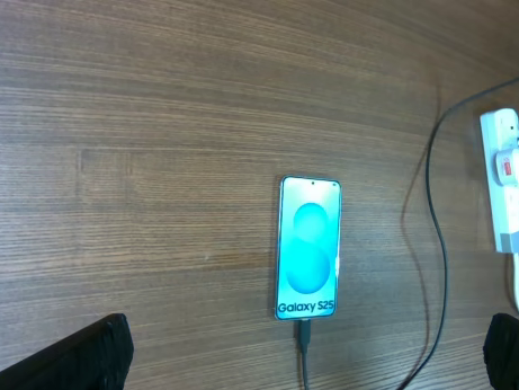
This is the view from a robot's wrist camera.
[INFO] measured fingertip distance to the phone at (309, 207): 0.289 m.
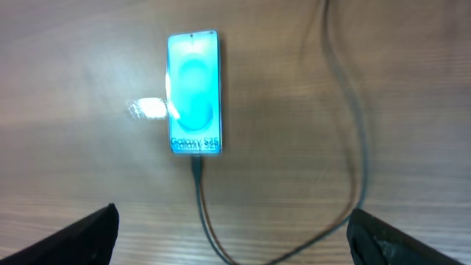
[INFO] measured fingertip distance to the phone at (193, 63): 0.249 m.
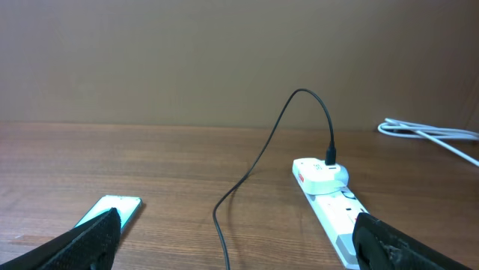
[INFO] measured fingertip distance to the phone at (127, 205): 0.321 m.
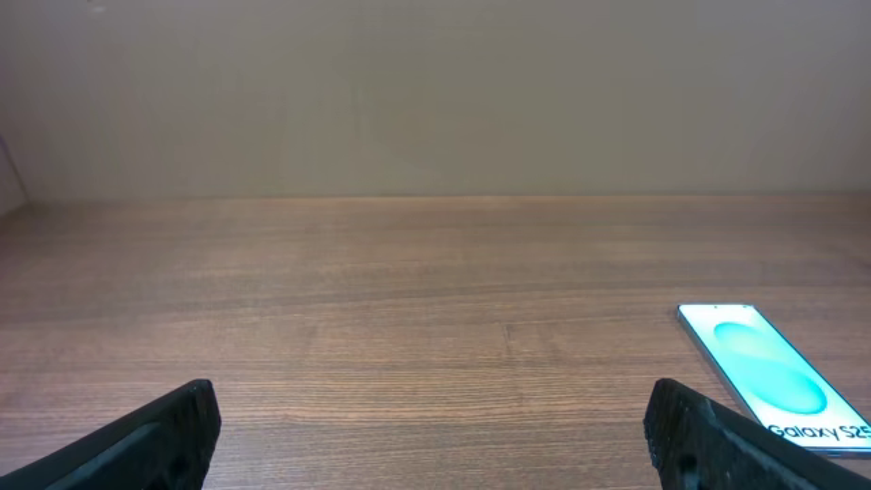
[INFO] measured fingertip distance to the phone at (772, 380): 0.339 m.
